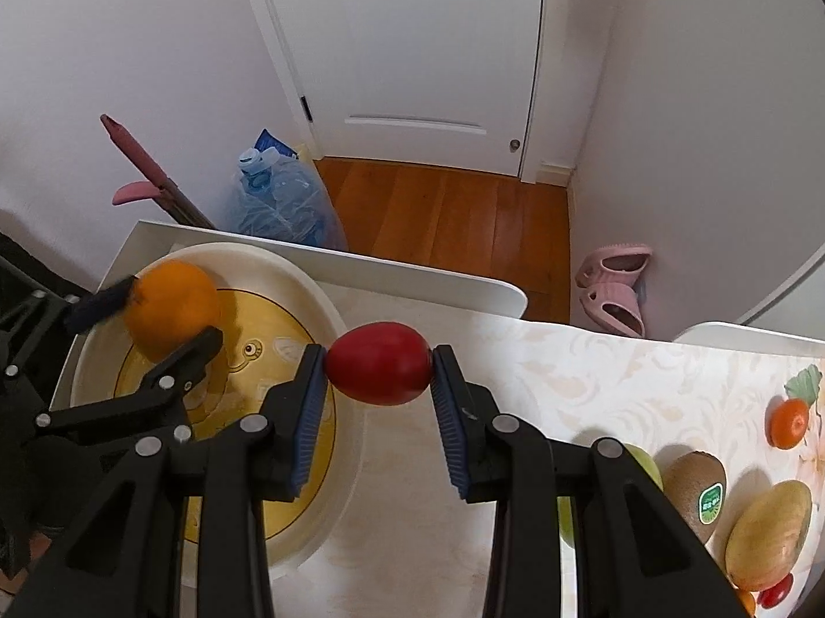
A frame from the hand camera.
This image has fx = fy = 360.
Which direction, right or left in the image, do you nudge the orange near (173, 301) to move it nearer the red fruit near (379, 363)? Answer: right
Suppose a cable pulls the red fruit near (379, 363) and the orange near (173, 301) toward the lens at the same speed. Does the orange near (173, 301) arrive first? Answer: no
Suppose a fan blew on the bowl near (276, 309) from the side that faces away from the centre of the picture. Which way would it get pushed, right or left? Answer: right
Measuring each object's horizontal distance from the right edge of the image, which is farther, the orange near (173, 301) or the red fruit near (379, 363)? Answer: the orange
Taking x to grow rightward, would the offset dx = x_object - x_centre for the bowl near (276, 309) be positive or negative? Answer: negative
